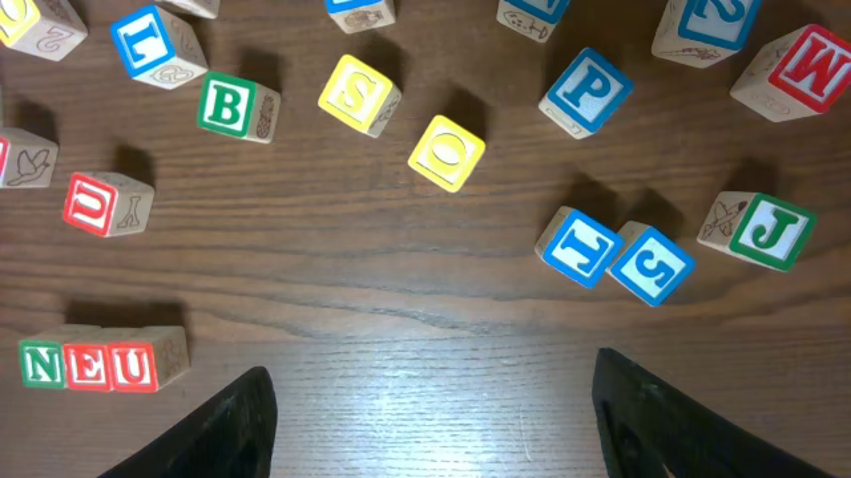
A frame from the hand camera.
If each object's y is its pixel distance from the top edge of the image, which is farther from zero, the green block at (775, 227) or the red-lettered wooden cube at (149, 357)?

the red-lettered wooden cube

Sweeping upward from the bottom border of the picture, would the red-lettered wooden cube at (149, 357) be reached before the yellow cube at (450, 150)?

yes

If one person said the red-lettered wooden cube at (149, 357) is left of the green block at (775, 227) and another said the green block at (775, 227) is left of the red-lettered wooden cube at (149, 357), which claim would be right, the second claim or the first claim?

the first claim

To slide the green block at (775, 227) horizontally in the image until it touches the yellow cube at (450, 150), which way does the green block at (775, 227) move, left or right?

left

